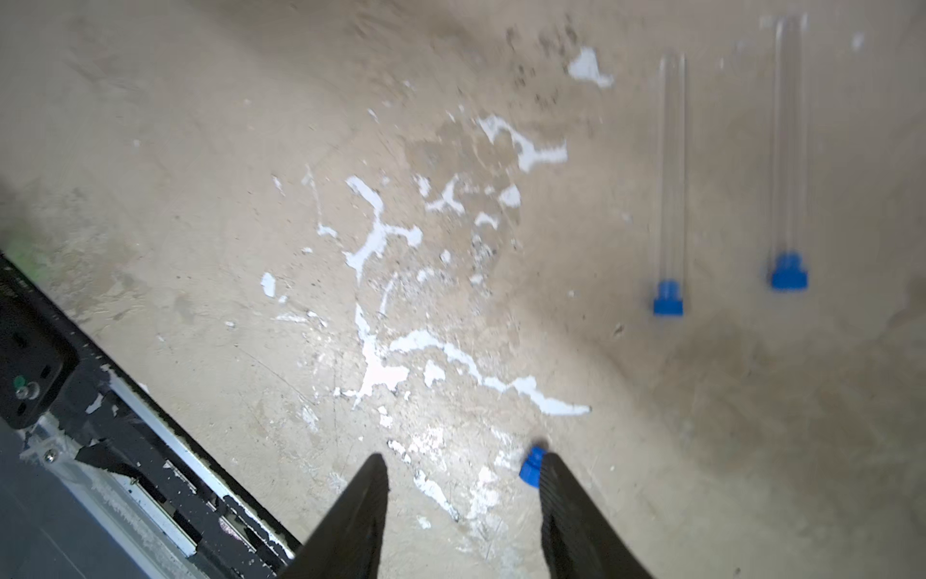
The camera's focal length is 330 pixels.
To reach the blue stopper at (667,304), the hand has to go right.
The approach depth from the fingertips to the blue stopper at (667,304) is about 11.5 centimetres.
